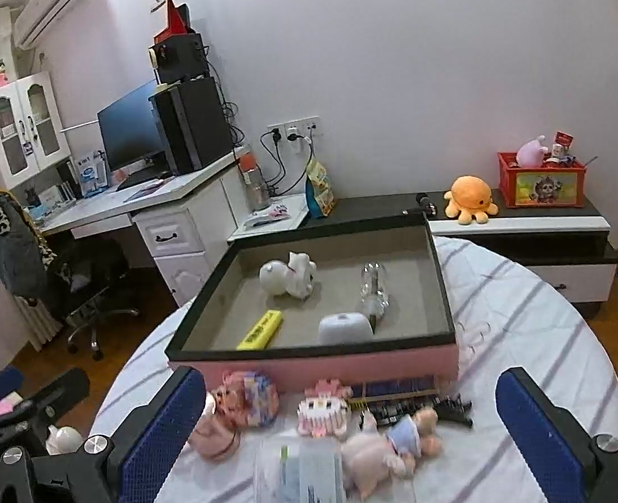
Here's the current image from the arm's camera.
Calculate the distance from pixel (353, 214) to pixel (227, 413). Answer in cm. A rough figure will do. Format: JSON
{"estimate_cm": 116}
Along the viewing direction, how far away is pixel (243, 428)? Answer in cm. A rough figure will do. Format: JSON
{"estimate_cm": 28}
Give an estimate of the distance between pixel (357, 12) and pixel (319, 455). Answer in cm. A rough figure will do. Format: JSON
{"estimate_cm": 143}
